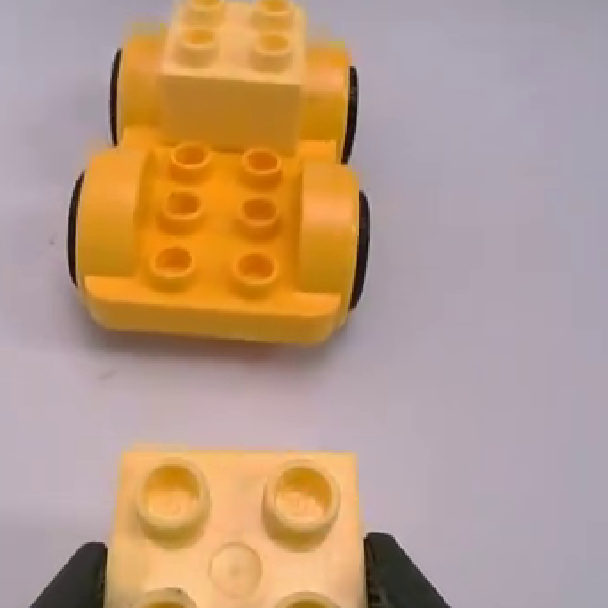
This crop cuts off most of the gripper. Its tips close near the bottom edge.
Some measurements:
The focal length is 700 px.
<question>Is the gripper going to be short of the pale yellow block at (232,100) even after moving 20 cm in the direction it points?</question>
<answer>No</answer>
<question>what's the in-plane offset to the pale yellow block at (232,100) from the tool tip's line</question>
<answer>0.1 cm to the left; 5.1 cm up</answer>
